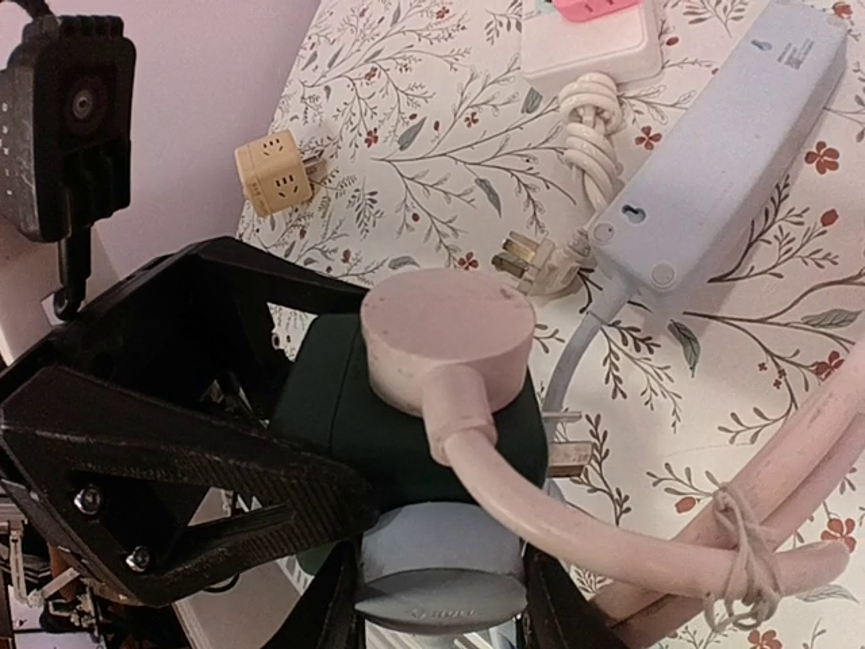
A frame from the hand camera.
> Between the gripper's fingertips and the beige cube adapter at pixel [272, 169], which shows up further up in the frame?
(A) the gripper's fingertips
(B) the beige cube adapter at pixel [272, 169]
B
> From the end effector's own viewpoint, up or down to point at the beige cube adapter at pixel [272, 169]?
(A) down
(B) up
B
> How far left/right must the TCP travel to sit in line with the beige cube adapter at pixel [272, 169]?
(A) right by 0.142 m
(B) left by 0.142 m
B
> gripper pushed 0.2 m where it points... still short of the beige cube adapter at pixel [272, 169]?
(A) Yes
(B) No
A
